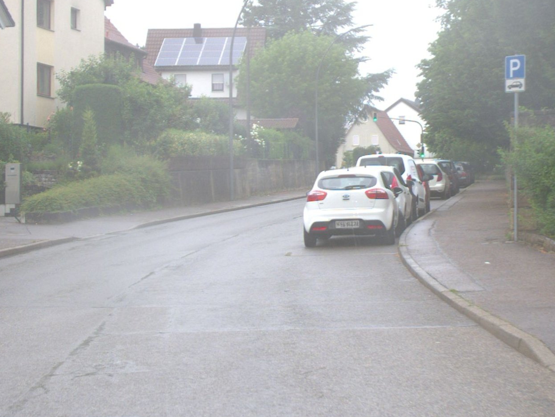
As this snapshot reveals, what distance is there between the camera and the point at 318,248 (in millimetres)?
27255

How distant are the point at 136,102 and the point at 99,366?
43.5 metres

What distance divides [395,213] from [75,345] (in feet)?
50.9

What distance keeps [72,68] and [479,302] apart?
51.2 m

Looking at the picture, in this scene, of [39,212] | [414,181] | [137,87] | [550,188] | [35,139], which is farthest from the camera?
[137,87]

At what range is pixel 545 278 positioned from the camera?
18485 millimetres

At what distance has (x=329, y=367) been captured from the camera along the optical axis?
11787mm

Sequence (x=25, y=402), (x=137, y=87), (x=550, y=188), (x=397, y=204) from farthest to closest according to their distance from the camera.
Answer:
(x=137, y=87), (x=397, y=204), (x=550, y=188), (x=25, y=402)

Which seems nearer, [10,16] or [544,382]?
[544,382]

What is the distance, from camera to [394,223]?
28.6 m

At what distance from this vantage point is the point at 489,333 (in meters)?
13.8

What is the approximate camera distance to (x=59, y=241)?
31866 mm

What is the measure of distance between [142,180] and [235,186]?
15152 mm

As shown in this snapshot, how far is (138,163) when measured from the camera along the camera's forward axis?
51195 mm

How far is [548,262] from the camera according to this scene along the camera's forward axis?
20329 millimetres

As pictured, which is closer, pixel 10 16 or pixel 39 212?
pixel 39 212

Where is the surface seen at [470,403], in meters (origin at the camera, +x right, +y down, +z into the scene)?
(1.26, 1.27, 9.95)

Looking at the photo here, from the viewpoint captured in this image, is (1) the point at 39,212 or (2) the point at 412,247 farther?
(1) the point at 39,212

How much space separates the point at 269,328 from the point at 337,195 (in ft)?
46.4

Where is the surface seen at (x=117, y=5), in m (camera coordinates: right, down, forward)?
(-7.31, -9.23, 69.89)

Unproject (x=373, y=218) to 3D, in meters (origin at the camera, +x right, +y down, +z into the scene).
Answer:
(1.80, 0.18, 28.48)

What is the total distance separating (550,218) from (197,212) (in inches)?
920

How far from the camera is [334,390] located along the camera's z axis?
35.3ft
